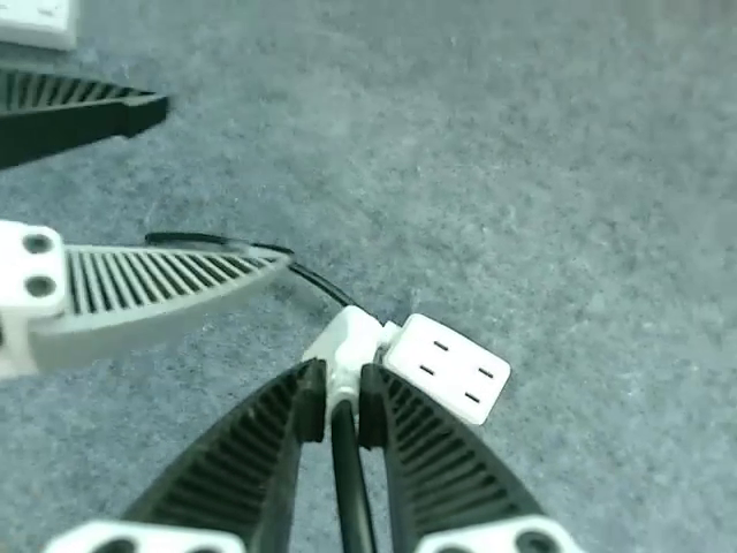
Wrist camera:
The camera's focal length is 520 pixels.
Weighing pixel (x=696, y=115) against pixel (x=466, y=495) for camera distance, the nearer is pixel (x=466, y=495).
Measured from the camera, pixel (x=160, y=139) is 27.1 cm away.
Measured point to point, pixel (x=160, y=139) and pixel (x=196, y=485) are 23.1 cm apart.
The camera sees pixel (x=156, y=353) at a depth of 23.7 cm.
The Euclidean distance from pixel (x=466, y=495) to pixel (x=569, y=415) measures 16.3 cm.
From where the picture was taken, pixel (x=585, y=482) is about 22.3 cm away.
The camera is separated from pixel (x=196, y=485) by 8.4 cm.
